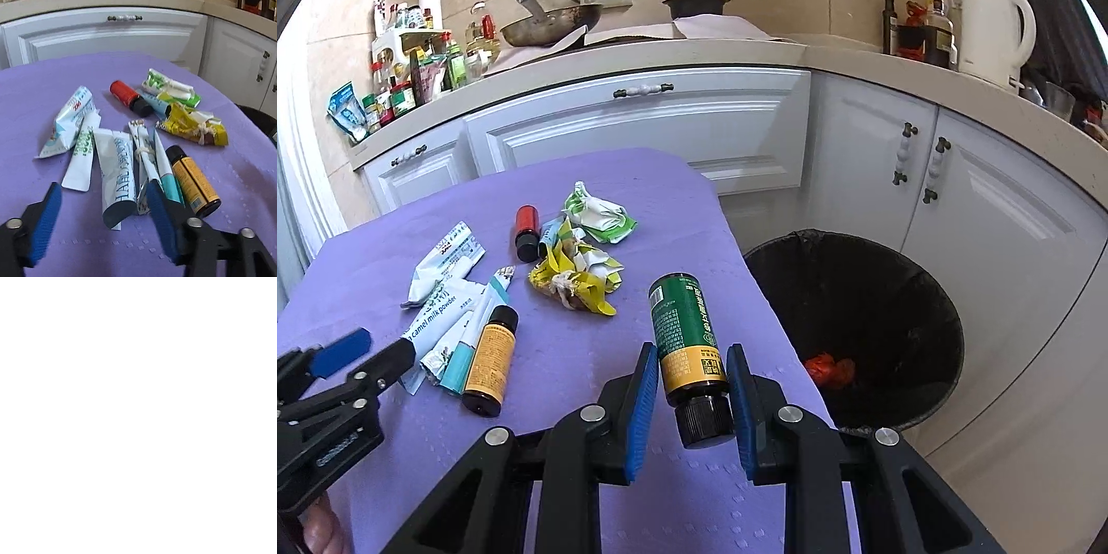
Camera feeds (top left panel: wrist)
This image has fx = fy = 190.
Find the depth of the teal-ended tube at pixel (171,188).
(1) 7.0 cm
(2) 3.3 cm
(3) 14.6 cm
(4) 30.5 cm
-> 3
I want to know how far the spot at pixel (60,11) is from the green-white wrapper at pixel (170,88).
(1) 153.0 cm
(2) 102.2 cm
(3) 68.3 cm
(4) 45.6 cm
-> 4
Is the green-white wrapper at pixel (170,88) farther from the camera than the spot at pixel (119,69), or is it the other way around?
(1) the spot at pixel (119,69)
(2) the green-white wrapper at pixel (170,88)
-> 1
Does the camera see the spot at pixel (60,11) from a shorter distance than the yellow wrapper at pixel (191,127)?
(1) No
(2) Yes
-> 1
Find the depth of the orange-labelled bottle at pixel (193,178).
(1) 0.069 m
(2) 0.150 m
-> 2
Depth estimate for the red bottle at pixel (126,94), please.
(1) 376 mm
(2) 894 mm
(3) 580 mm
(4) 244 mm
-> 4
